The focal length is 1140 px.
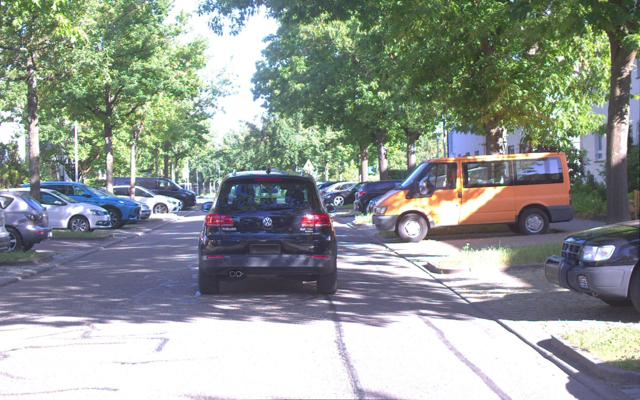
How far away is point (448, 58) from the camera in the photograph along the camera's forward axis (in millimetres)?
29724

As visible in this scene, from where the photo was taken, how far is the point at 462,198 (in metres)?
27.4

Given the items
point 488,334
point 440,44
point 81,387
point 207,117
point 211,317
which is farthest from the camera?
point 207,117

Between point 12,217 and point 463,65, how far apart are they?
12896 mm

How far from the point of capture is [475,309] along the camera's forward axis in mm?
13469

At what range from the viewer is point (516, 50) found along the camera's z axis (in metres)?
30.8

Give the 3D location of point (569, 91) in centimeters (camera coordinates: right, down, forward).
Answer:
(667, -276, 3025)

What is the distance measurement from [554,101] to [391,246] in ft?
21.8

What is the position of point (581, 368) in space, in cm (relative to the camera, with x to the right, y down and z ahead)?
(211, 137, 913)

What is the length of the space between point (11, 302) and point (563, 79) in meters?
16.3

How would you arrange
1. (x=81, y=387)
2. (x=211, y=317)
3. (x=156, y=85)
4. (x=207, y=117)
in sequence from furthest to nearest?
(x=207, y=117) > (x=156, y=85) > (x=211, y=317) > (x=81, y=387)

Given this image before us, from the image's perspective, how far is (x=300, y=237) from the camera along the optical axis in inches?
550

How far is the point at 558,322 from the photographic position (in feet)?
39.3

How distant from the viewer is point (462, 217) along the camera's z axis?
27445mm

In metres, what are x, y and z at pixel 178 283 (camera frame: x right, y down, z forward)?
(-2.03, 1.26, 16.60)

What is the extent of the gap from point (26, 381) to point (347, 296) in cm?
663

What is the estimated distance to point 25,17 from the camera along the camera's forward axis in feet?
96.5

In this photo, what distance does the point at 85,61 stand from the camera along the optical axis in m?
29.1

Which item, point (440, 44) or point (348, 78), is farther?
point (348, 78)

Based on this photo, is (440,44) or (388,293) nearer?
(388,293)

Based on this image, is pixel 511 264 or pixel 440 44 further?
pixel 440 44

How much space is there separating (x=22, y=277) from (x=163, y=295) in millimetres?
5355

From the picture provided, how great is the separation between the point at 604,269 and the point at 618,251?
0.91 feet
